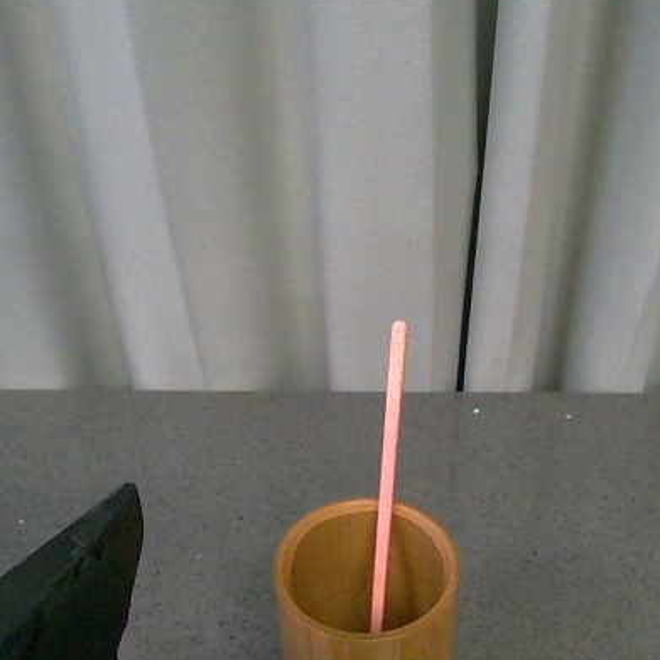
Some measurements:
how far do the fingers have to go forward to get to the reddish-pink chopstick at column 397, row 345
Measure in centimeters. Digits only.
19.4
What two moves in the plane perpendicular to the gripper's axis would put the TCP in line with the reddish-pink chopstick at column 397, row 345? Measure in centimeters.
right: 1.2, down: 8.2
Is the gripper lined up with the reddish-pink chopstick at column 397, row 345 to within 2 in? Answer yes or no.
No.
